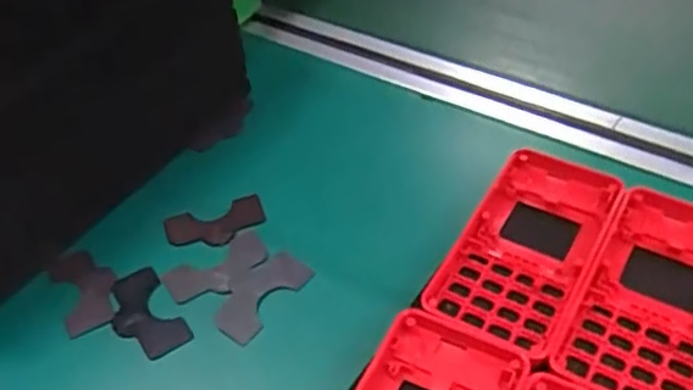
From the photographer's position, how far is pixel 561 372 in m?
0.301

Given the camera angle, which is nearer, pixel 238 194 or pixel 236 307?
pixel 236 307

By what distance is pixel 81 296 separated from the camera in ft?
1.212

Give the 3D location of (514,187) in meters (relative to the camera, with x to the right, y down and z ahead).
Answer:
(0.093, -0.004, 0.385)

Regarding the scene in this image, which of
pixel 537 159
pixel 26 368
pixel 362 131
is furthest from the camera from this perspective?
pixel 362 131

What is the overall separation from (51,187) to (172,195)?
0.140 meters

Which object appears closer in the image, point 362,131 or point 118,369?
point 118,369

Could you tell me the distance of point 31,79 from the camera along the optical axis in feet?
1.138

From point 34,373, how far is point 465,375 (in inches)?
8.22

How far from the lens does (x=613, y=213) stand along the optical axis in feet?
1.175

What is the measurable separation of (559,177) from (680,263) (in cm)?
7.7

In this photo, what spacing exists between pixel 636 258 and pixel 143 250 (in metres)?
0.262

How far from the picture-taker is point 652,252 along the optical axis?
351 mm

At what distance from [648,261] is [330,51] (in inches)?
9.93

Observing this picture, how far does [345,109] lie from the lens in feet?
1.482

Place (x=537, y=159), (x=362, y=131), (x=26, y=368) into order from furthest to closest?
(x=362, y=131), (x=537, y=159), (x=26, y=368)

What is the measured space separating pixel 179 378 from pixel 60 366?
5.9 cm

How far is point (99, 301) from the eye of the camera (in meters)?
0.366

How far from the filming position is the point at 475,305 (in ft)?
1.110

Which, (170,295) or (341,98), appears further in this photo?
(341,98)

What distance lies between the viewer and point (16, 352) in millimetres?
346

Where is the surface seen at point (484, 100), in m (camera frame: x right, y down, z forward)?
(0.094, -0.065, 0.475)

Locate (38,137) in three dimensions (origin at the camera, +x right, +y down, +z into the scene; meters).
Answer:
(-0.186, -0.035, 0.420)
